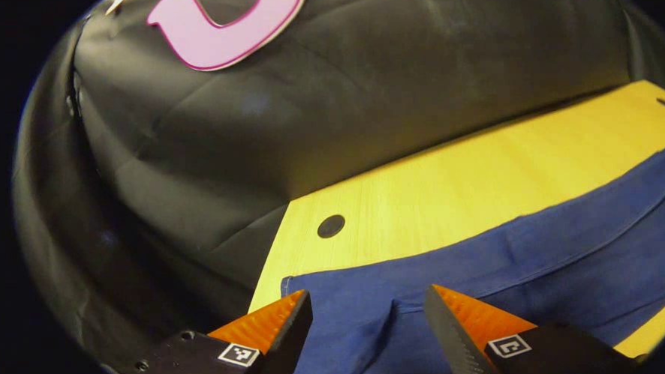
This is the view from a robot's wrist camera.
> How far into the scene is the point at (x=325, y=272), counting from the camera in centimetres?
31.4 cm
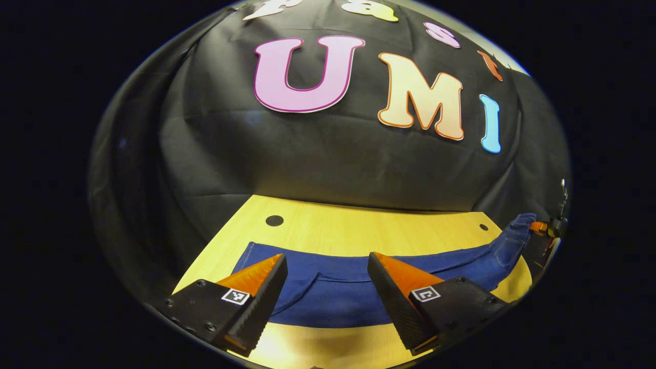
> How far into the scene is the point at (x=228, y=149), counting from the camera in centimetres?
46.9 cm
